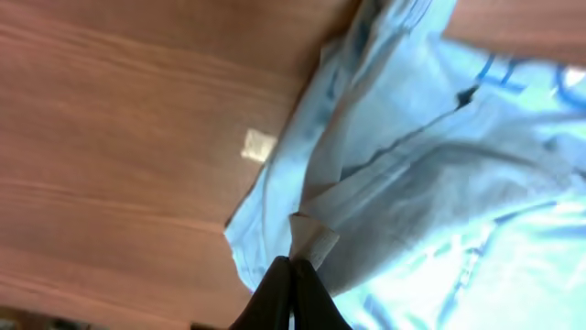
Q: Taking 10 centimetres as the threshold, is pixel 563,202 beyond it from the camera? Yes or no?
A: yes
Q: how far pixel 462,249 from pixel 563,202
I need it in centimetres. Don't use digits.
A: nine centimetres
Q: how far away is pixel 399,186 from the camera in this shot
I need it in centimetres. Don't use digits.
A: twenty-three centimetres
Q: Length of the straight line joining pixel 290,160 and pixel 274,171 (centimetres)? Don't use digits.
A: two centimetres
